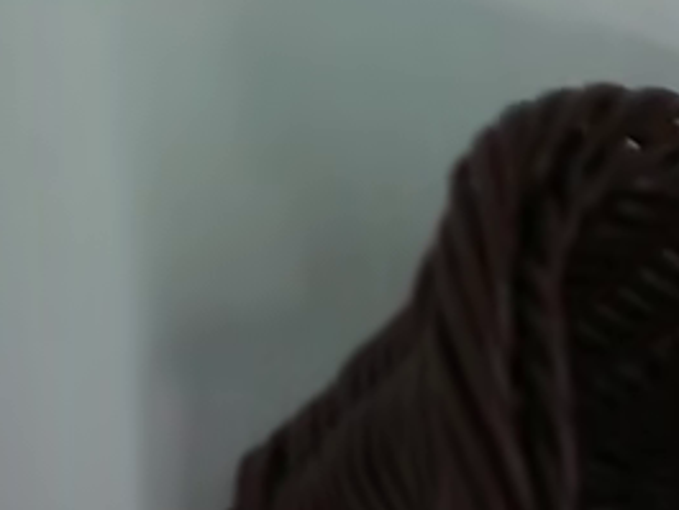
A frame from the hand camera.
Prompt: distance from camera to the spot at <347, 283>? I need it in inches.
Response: 14.0 inches

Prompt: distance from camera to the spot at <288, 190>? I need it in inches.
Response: 13.9 inches

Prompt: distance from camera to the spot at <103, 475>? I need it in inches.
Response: 12.1 inches

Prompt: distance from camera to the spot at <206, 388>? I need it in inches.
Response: 12.9 inches

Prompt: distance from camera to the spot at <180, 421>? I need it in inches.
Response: 12.6 inches

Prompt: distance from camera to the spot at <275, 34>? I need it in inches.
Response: 14.2 inches

